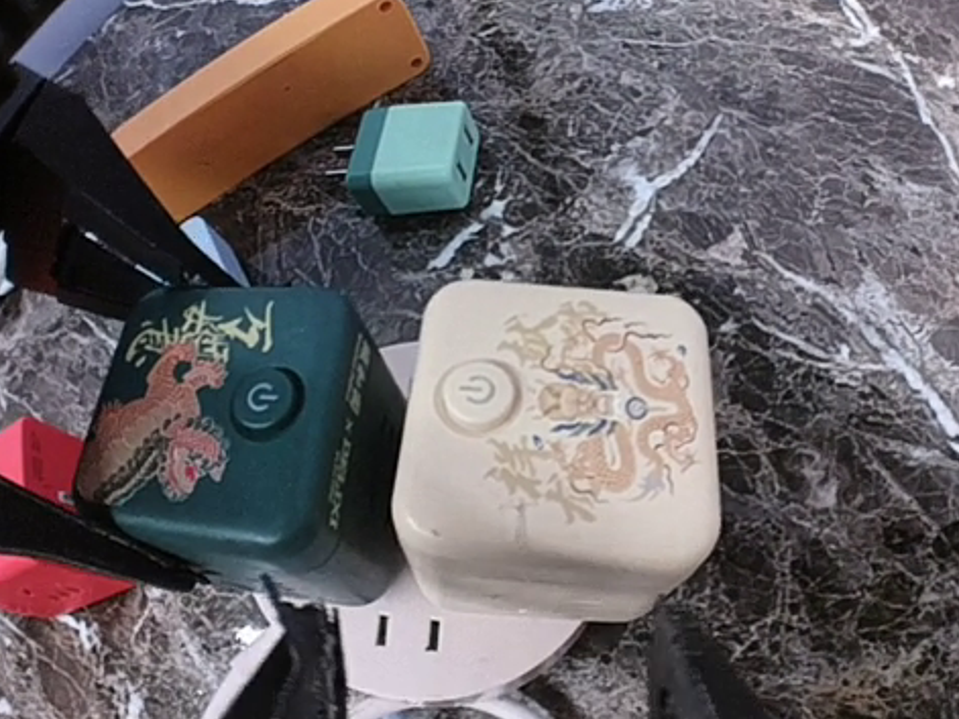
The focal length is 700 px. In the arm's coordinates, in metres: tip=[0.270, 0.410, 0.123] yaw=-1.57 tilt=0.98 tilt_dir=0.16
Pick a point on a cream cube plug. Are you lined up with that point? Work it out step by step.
Cream cube plug: pixel (560, 491)
Spot straight below the gripper: (610, 642)
Error right in the image ≈ 0.006 m (measured parallel to the ground, though from here the point appears left of the landing spot)
Error up in the image ≈ 0.025 m
Image right, in the arm's axes = (cos(yaw), sin(yaw)) = (cos(-1.57), sin(-1.57)) = (0.001, -1.000)
Image up, in the arm's axes = (-sin(yaw), cos(yaw)) = (1.000, 0.001)
Move = error right · image right + error up · image up = 0.006 · (0.001, -1.000) + 0.025 · (1.000, 0.001) = (0.025, -0.006) m
Goal = tip + move = (0.270, 0.410) + (0.025, -0.006) = (0.295, 0.404) m
Length of the move = √(0.025² + (-0.006)²) = 0.026 m
Lined up (within 0.02 m)? 0.026 ≥ 0.02, so no
